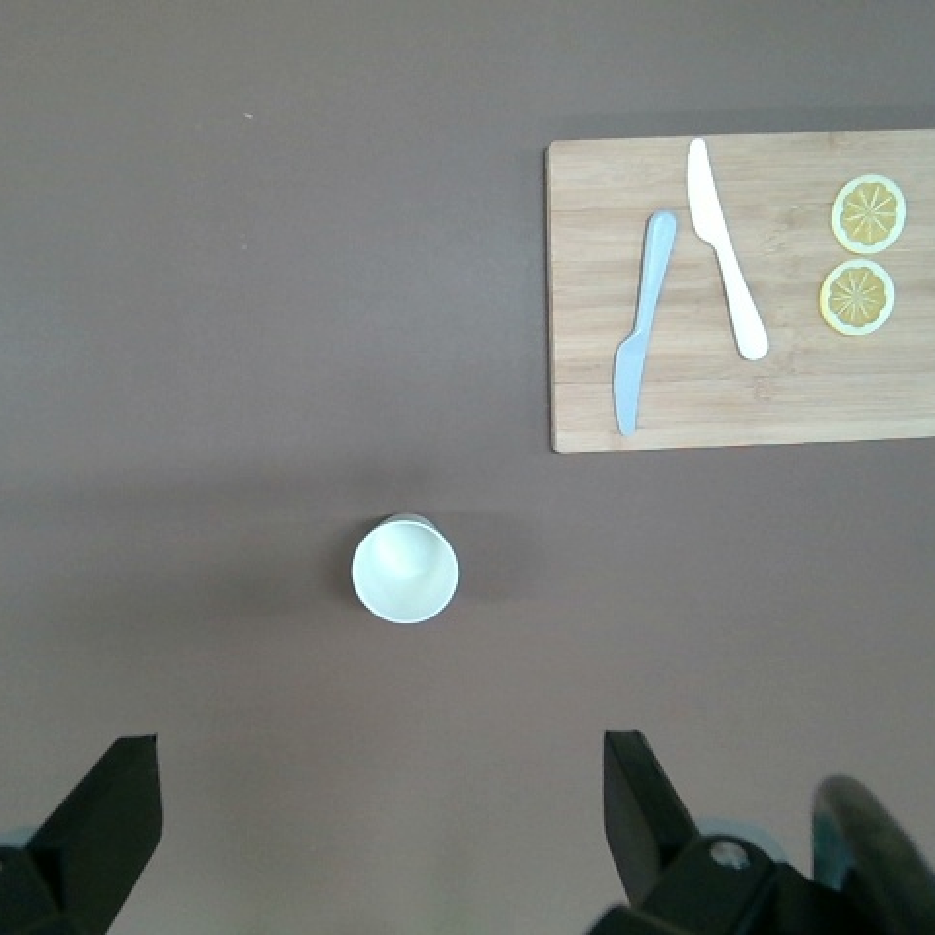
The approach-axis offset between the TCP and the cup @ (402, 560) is 43.3 centimetres.
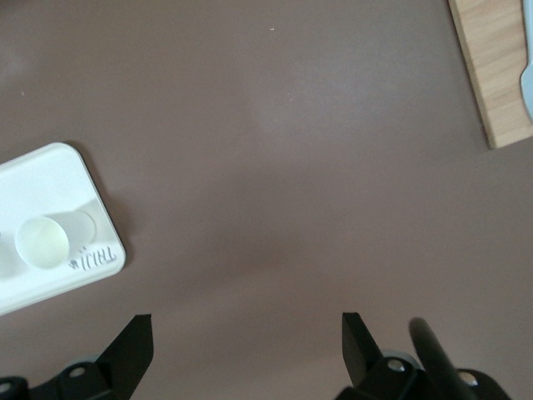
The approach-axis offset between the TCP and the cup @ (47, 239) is 28.6 centimetres.
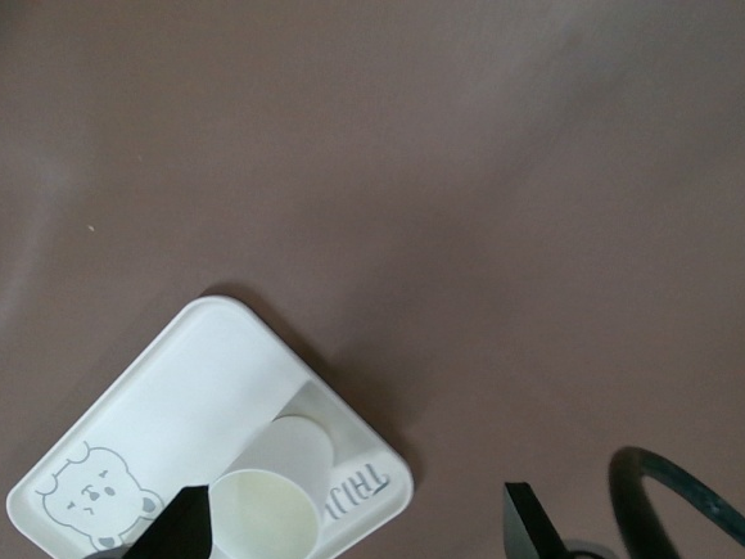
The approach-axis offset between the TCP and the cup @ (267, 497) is 14.9 centimetres.
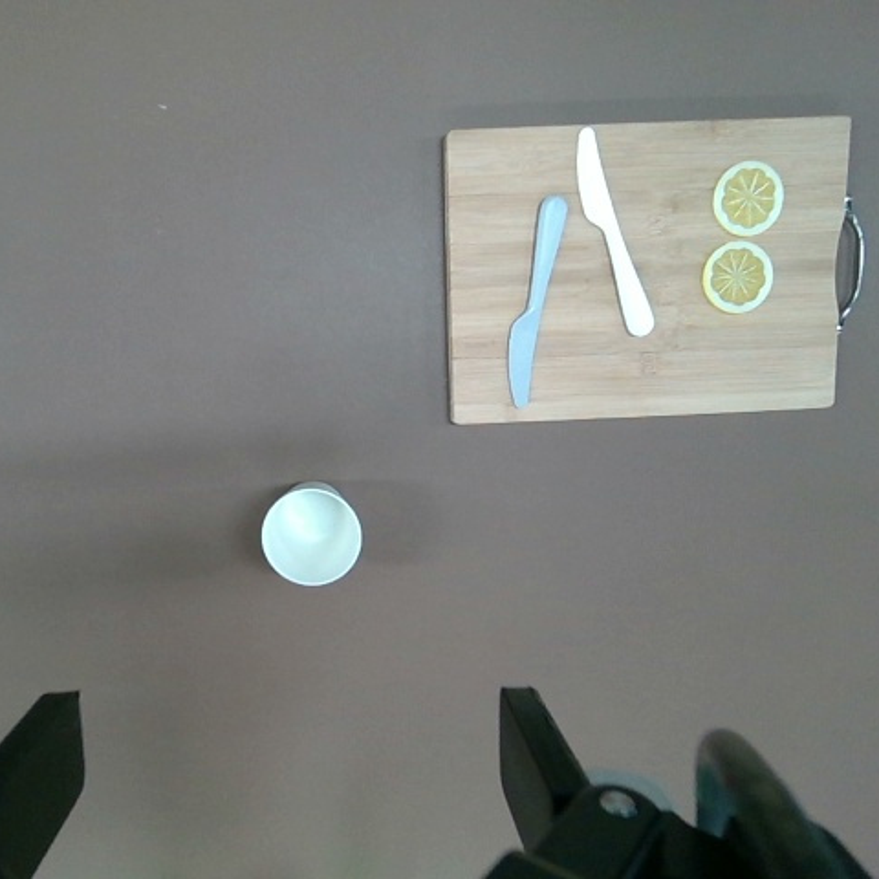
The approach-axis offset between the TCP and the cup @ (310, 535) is 42.7 centimetres.
